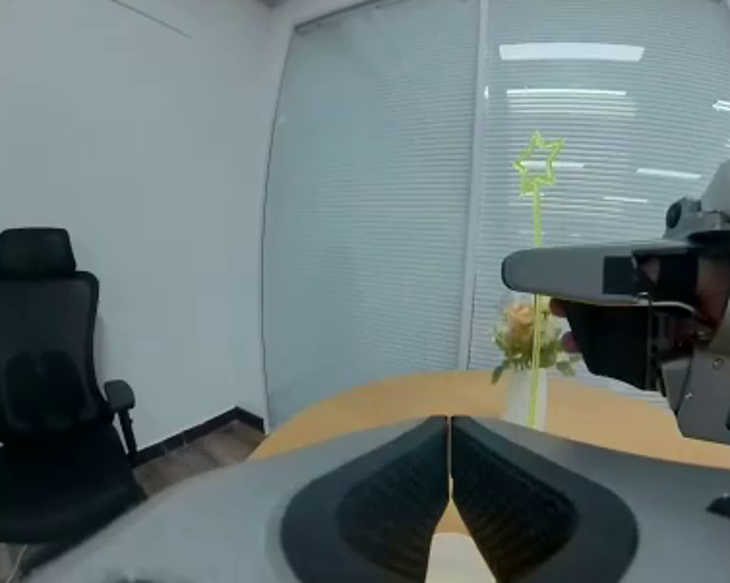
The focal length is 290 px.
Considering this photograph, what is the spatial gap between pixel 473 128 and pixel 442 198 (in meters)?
0.30

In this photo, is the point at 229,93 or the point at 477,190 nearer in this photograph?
the point at 477,190

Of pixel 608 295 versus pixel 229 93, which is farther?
pixel 229 93

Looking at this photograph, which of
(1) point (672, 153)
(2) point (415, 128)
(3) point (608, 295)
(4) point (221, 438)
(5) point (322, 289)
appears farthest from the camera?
(4) point (221, 438)

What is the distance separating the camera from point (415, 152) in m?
1.08

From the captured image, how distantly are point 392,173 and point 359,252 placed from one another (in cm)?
36.2

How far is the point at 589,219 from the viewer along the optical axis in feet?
2.52

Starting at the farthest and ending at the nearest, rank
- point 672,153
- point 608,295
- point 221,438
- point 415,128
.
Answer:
point 221,438
point 415,128
point 672,153
point 608,295

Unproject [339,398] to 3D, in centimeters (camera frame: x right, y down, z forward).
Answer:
(-6.7, 25.7, 70.8)

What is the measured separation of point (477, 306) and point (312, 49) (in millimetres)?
1571

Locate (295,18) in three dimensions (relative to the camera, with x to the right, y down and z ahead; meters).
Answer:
(-0.513, -1.571, 1.368)

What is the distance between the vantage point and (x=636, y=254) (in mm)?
99

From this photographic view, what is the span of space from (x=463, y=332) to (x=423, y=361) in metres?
0.22

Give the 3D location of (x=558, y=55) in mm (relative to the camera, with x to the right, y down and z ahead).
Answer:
(665, -898, 732)

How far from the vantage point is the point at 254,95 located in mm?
1538

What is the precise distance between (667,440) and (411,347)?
925 millimetres

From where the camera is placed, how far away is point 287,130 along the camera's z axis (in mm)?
1439

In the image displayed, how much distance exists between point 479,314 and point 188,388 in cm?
150.8

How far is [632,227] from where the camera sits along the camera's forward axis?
27.23 inches

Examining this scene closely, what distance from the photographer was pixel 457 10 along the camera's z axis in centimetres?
91.0

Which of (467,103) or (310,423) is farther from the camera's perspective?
(467,103)

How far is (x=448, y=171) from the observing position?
1021 millimetres

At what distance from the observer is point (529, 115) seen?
831 millimetres
